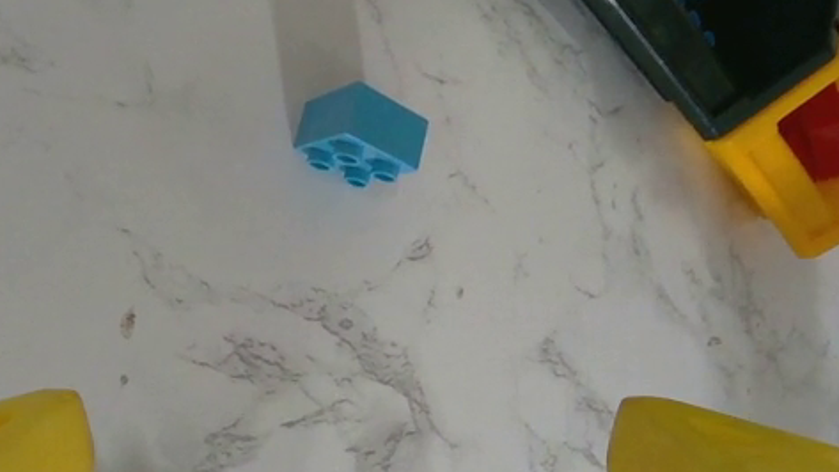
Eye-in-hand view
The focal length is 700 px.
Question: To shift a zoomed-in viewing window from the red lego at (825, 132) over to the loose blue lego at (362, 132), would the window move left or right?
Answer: left

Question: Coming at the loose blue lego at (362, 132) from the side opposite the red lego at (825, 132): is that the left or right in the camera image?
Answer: left

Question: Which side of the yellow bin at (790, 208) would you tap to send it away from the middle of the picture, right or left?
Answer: left

